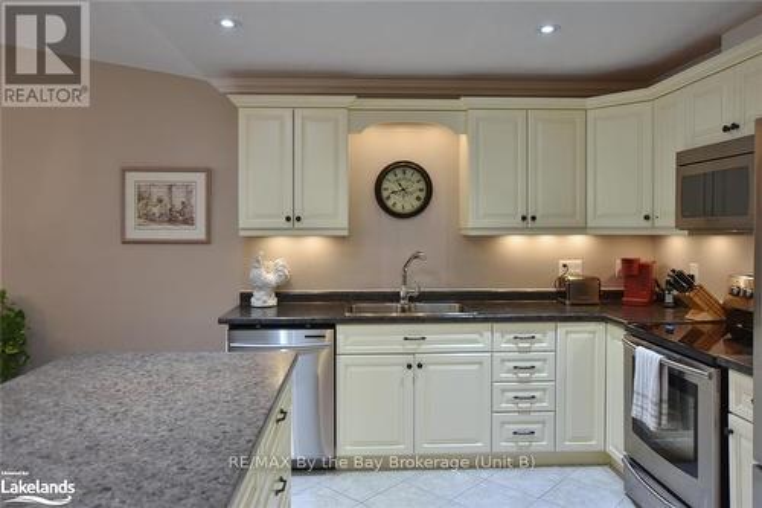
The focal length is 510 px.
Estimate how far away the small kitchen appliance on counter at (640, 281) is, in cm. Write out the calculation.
Edge pixels: (637, 258), (637, 305)
Real span ≈ 32.7 cm
Span in the image = 305 − 258 = 47 px
Depth = focal length × real span ÷ span in the image = 510 × 32.7 ÷ 47 = 354.8 cm
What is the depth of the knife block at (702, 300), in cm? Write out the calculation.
Edge pixels: (678, 294), (725, 318)
Real span ≈ 28.8 cm
Span in the image = √((725 − 678)² + (318 − 294)²) = 53 px
Depth = focal length × real span ÷ span in the image = 510 × 28.8 ÷ 53 = 277.1 cm
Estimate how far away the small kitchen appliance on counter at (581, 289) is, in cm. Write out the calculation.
Edge pixels: (556, 289), (600, 290)
Real span ≈ 30.5 cm
Span in the image = √((600 − 556)² + (290 − 289)²) = 44 px
Depth = focal length × real span ÷ span in the image = 510 × 30.5 ÷ 44 = 353.5 cm
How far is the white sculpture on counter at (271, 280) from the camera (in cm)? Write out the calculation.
Edge pixels: (261, 253), (261, 308)
Real span ≈ 37.0 cm
Span in the image = 308 − 253 = 55 px
Depth = focal length × real span ÷ span in the image = 510 × 37.0 ÷ 55 = 343.1 cm
